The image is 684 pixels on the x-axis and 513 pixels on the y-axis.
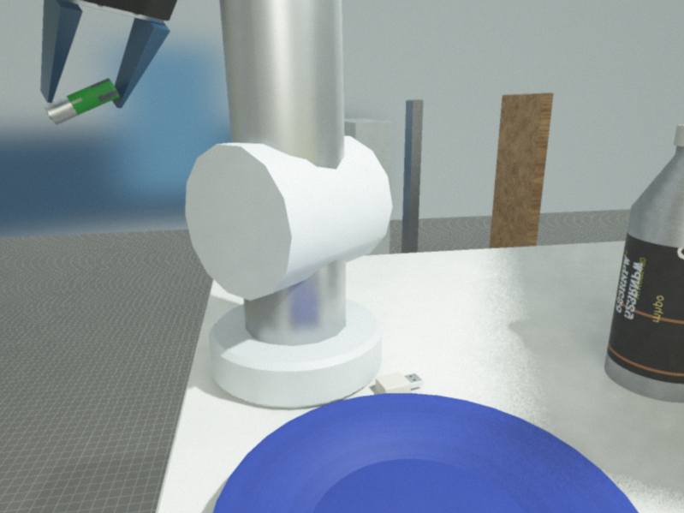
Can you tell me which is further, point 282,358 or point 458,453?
point 282,358

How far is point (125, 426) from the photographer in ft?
5.884

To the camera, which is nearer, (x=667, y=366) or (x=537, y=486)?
(x=537, y=486)

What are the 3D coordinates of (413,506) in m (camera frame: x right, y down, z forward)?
(0.036, 0.128, 0.251)

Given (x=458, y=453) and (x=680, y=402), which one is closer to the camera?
(x=458, y=453)

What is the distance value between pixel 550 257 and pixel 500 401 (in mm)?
381

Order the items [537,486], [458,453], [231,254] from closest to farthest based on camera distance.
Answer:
1. [537,486]
2. [458,453]
3. [231,254]

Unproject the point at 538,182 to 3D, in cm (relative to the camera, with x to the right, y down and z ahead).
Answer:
(106.7, -39.9, 265.7)

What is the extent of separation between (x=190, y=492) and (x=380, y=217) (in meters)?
0.219

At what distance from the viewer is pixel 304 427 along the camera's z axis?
0.290m

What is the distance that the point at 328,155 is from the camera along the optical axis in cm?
32.7

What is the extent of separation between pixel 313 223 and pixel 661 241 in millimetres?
229

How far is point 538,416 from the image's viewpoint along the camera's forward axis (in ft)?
1.079

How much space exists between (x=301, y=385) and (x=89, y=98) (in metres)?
0.384

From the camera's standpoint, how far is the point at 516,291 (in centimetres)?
54.9

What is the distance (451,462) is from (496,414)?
1.67 inches

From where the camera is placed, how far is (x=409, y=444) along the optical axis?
0.958 ft

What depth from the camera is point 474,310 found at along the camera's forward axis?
1.639 feet

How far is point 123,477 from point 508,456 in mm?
1605

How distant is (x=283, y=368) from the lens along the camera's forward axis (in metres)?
0.329

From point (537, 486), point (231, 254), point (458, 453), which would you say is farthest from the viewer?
point (231, 254)

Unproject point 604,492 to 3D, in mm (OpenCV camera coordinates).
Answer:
(128, 115, 239)

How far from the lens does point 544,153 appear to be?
2.613 m
